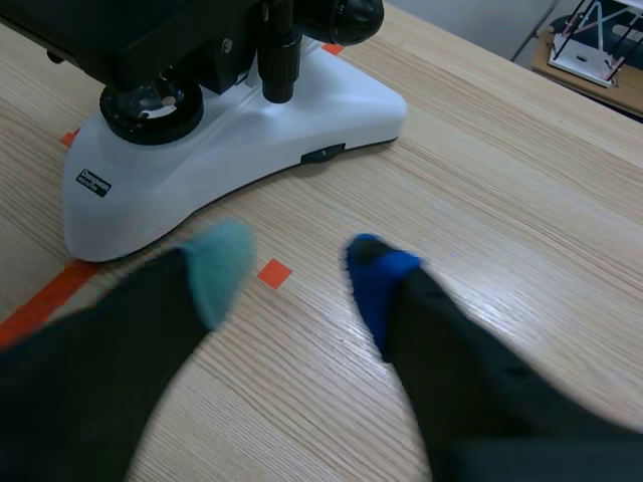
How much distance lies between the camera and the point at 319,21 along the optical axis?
26.2cm

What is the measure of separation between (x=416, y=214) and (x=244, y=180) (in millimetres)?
150

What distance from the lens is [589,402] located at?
0.936ft

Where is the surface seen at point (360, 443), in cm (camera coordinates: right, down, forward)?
(2.1, 13.3, 25.3)

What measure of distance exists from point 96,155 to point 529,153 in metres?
0.392

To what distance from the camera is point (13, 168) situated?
31.7 cm

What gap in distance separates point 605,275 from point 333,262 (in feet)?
0.794

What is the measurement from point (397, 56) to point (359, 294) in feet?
1.394

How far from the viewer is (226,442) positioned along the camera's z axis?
9.57 inches

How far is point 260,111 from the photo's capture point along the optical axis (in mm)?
297

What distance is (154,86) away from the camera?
0.267 metres

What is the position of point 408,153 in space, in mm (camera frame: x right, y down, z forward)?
(78, -83, 381)

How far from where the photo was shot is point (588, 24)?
3.209 ft

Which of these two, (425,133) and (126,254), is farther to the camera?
(425,133)

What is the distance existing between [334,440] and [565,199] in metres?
0.310

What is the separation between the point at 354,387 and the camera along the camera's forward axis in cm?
26.9

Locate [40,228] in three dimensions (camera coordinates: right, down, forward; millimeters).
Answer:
(-218, -8, 295)

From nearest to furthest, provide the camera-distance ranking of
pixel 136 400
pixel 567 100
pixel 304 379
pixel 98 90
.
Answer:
pixel 136 400
pixel 304 379
pixel 98 90
pixel 567 100

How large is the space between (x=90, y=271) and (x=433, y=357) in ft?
0.933

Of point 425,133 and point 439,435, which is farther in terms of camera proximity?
point 425,133

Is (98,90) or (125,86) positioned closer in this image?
(125,86)

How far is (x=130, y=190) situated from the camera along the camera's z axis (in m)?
0.253

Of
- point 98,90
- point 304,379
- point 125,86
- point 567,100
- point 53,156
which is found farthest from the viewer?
point 567,100
